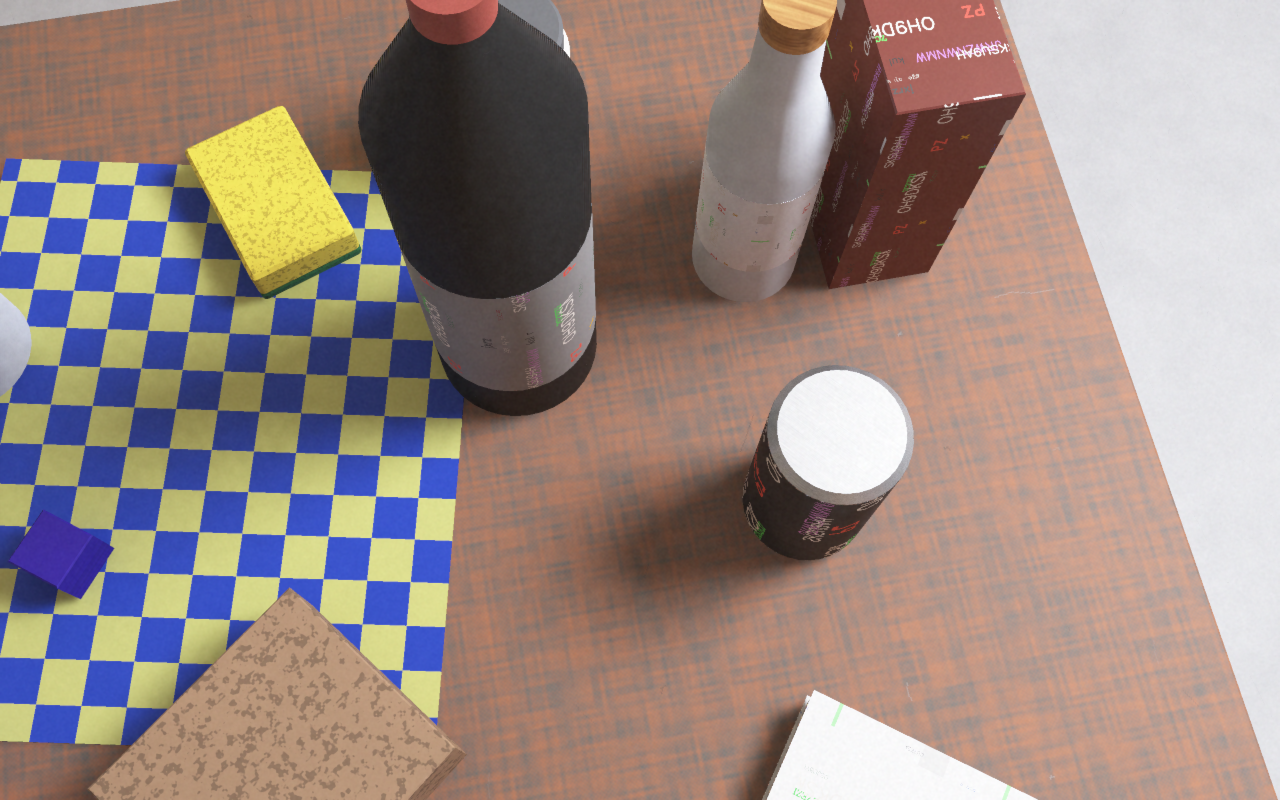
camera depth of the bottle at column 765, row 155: 0.566 m
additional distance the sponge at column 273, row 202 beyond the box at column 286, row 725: 0.116 m
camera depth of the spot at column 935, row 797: 0.594 m
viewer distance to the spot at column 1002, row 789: 0.596 m
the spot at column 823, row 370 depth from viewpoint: 0.563 m
